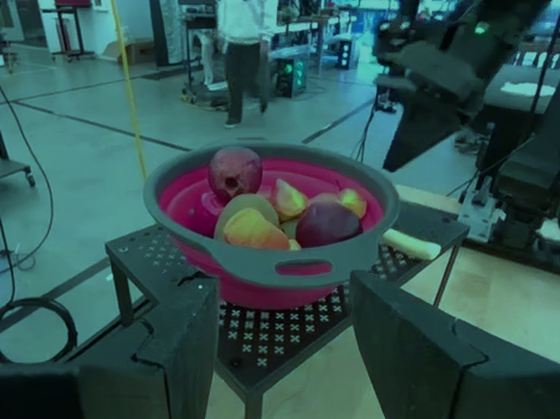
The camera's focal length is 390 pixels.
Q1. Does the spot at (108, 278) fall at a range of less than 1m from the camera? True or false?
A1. False.

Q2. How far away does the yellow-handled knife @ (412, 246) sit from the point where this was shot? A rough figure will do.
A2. 0.4m.

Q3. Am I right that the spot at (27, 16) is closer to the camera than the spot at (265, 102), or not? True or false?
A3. False.

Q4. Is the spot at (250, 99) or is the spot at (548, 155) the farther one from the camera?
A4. The spot at (250, 99).

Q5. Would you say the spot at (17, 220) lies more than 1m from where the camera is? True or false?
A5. True.

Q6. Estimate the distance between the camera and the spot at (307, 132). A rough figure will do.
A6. 3.8m.

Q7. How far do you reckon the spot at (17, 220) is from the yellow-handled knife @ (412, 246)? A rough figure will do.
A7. 2.5m.

